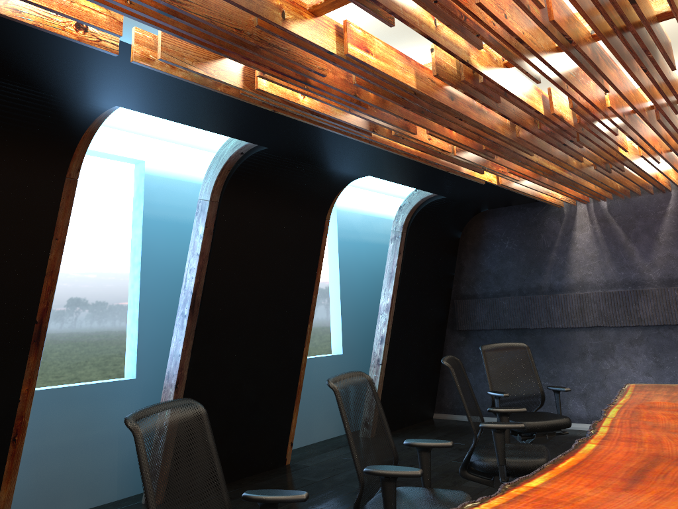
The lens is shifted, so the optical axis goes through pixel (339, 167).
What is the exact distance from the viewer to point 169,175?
652cm

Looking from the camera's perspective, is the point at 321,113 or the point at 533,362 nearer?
the point at 321,113

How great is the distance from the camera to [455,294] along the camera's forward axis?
904 cm

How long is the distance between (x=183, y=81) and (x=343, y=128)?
50.0 inches

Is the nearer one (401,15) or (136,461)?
(401,15)

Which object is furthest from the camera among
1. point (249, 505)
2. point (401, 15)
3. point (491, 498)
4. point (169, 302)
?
point (169, 302)

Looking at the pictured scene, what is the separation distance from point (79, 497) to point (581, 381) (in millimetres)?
6083

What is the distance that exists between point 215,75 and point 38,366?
2671 millimetres

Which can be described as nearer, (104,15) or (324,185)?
(104,15)

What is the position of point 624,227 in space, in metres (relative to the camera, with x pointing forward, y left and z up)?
(7.70, -3.78, -0.80)

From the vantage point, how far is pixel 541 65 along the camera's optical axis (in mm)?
3471

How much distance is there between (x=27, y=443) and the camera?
4.87 m

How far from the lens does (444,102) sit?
155 inches

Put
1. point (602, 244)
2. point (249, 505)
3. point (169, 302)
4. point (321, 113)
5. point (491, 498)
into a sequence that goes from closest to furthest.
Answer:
point (491, 498)
point (321, 113)
point (249, 505)
point (169, 302)
point (602, 244)

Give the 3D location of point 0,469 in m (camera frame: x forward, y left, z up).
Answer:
(4.11, 2.39, -2.14)

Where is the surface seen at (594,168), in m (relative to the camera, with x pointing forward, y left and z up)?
(5.99, -2.63, -0.01)

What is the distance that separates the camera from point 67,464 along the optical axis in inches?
200

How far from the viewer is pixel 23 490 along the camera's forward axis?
4.78 m

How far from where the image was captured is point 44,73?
137 inches

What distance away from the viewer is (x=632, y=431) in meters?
3.44

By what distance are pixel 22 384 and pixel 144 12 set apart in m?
3.08

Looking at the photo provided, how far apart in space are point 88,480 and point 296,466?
7.14 feet

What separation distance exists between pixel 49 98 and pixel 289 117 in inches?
64.6
